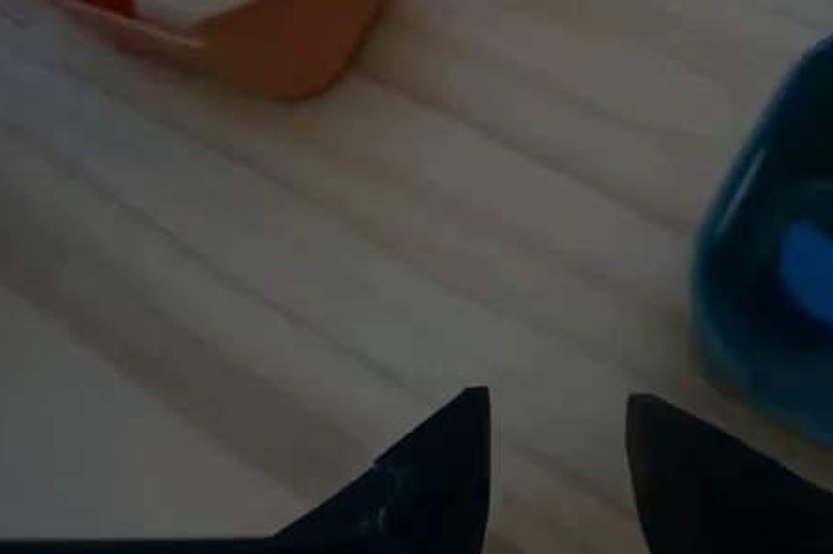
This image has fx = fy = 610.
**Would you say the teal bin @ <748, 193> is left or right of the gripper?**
The answer is right.

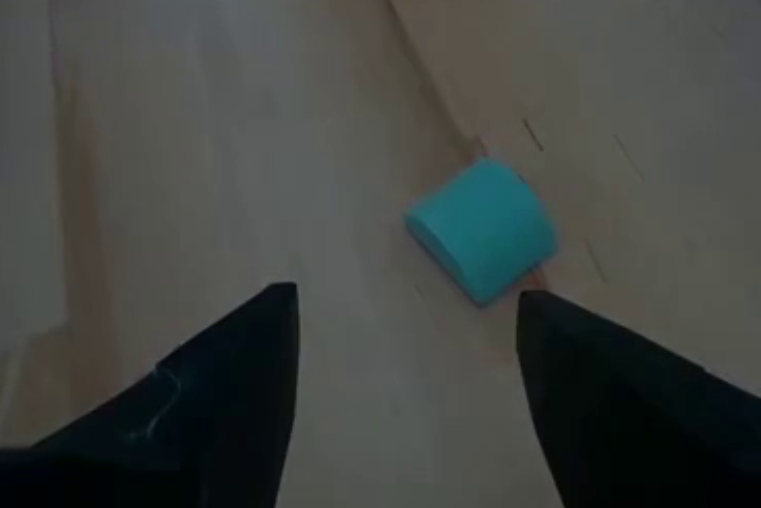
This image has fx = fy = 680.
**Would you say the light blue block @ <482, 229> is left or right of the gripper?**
The answer is right.

